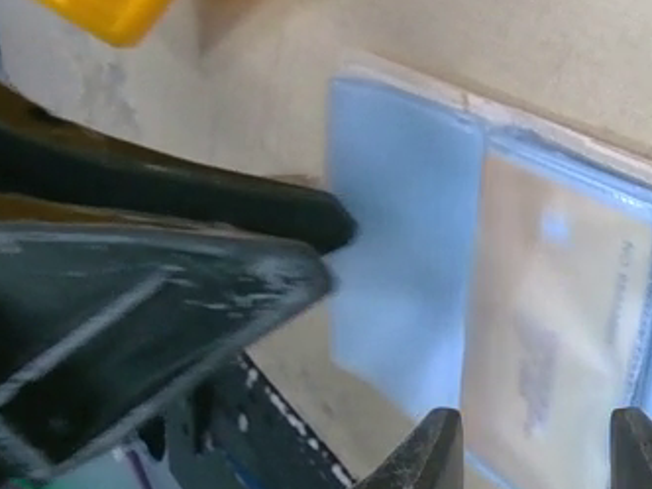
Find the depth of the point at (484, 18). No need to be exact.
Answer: The depth is 21 cm.
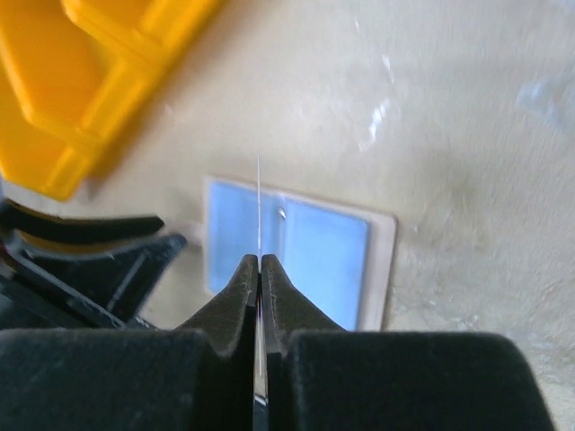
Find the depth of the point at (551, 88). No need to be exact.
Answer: The depth is 17 cm.
